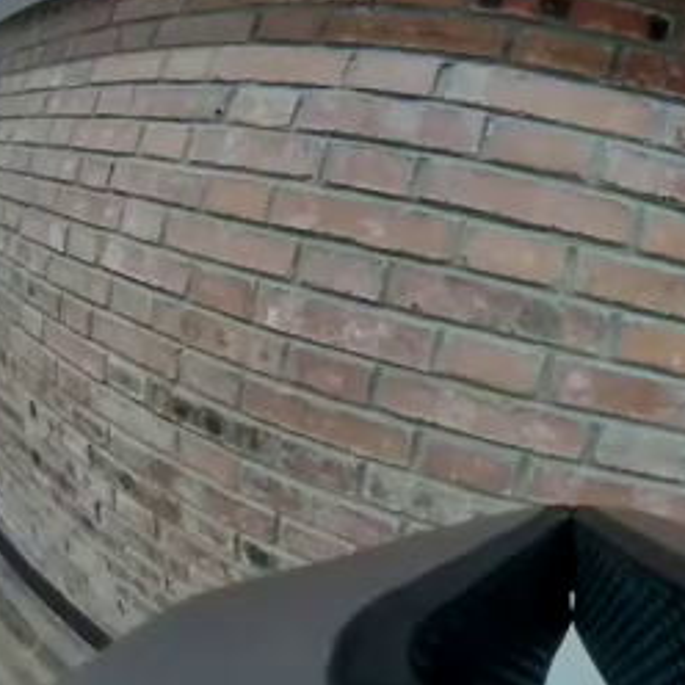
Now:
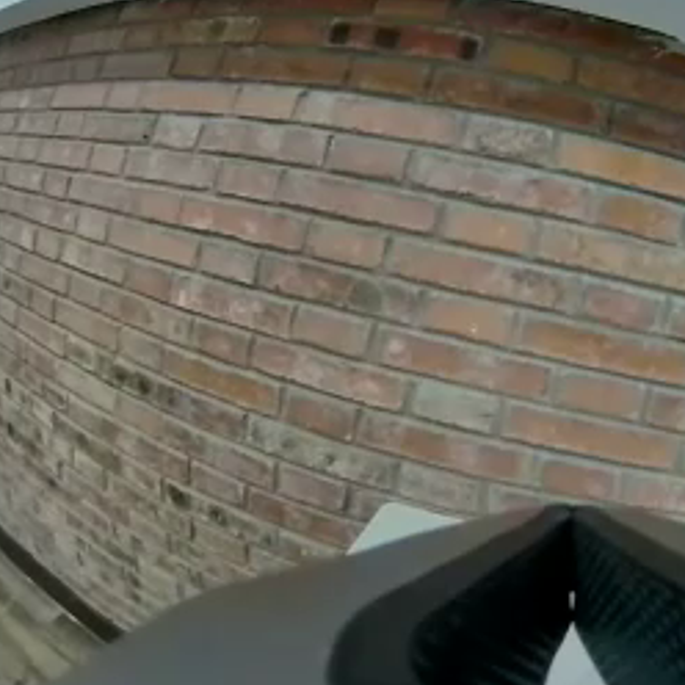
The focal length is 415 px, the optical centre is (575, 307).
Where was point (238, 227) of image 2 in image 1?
[357, 228]
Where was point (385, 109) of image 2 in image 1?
[561, 90]
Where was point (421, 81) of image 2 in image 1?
[604, 60]
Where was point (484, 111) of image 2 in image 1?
[684, 103]
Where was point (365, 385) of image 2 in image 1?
[536, 429]
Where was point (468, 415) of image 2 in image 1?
[663, 462]
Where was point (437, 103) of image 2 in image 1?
[627, 88]
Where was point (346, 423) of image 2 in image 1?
[505, 475]
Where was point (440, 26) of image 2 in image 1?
out of view
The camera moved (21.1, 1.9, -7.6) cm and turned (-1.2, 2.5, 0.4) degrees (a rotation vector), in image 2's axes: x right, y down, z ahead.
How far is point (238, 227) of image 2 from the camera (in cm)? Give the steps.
Match in image 1: (357, 228)
Lens distortion: too large to triangulate
Depth by eye ≈ 48.2 cm
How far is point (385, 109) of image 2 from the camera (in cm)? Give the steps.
Match in image 1: (561, 90)
Lens distortion: too large to triangulate
Depth by eye ≈ 48.1 cm
